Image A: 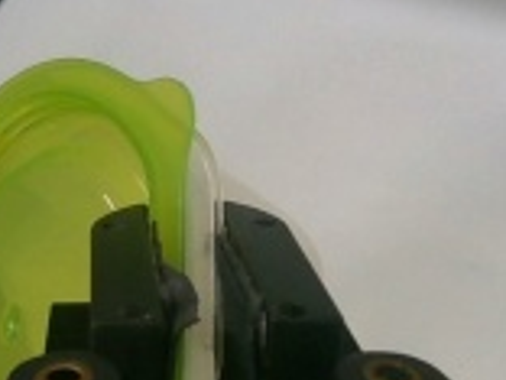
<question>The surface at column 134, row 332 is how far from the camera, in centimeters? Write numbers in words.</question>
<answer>eight centimetres</answer>
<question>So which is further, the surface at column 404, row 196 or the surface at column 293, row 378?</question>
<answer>the surface at column 404, row 196</answer>
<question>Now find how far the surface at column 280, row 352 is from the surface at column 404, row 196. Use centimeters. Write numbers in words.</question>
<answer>fifteen centimetres</answer>
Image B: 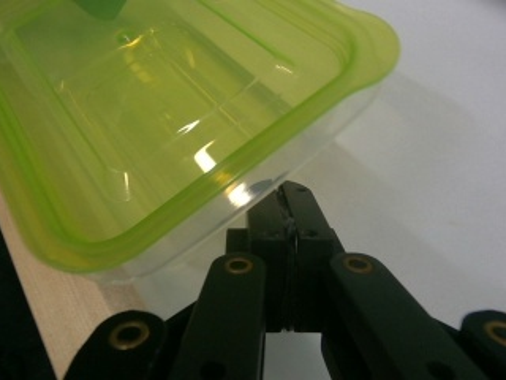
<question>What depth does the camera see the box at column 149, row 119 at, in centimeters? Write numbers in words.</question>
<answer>eighteen centimetres</answer>
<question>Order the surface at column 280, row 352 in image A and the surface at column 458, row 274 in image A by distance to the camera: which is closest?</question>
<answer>the surface at column 280, row 352 in image A</answer>
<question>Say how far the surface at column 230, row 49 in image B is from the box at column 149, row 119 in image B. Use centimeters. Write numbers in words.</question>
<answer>six centimetres</answer>
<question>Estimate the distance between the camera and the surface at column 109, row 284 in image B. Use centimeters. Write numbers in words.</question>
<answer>sixteen centimetres</answer>
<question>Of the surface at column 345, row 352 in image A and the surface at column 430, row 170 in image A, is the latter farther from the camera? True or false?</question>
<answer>true</answer>
